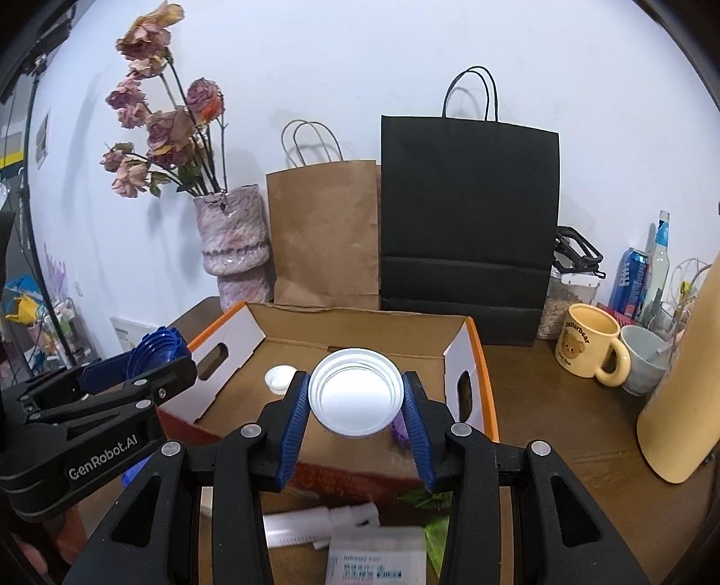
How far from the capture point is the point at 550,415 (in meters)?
0.25

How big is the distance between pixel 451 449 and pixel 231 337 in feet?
1.14

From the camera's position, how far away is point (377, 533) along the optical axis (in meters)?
0.13

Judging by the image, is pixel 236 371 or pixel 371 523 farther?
pixel 236 371

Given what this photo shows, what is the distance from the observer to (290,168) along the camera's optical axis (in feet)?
1.49

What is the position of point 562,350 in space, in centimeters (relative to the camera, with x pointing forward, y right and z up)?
(31.7, 29.9, -6.5)

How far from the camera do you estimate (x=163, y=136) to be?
263 millimetres

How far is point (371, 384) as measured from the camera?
0.11 m

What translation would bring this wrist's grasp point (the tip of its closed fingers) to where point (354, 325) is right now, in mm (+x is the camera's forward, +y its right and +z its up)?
(241, -3, 10)

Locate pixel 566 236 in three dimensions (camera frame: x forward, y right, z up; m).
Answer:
(0.353, 0.351, 0.116)

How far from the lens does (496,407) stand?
274 millimetres

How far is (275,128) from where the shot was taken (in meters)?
0.42

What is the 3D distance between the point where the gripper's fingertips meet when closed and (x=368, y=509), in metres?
0.12

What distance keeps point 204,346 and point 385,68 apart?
50.6 cm

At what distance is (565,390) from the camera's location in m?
0.28

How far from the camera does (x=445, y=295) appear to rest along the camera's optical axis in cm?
37.8

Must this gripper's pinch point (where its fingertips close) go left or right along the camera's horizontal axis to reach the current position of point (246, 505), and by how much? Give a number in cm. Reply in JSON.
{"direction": "left", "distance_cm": 2.5}

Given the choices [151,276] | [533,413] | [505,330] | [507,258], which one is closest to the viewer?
[533,413]

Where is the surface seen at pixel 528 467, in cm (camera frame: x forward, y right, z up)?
(5.5, 4.8, -4.5)

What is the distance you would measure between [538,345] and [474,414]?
0.25 metres

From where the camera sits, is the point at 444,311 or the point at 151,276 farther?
the point at 151,276

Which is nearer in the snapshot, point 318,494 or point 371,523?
point 371,523

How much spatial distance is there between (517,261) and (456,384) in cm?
19.0

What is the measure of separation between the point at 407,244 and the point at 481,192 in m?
0.12

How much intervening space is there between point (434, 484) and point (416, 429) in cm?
2.5

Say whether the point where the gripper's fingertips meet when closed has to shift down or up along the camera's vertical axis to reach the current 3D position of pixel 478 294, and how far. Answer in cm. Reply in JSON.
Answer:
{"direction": "up", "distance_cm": 5.3}

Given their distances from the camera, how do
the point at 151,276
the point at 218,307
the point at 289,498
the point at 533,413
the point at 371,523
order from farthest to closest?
the point at 151,276 > the point at 218,307 > the point at 533,413 > the point at 289,498 > the point at 371,523
